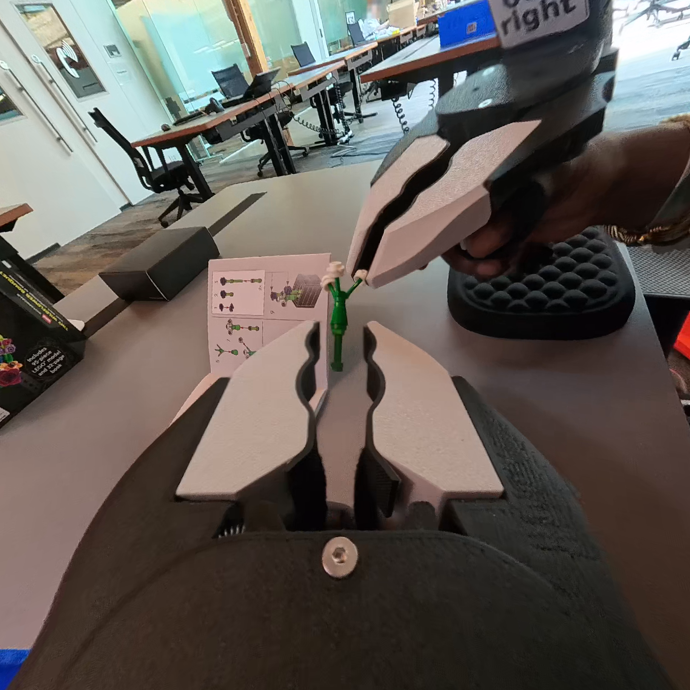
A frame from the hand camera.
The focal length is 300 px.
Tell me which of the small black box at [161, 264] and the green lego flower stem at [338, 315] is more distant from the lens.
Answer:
small black box
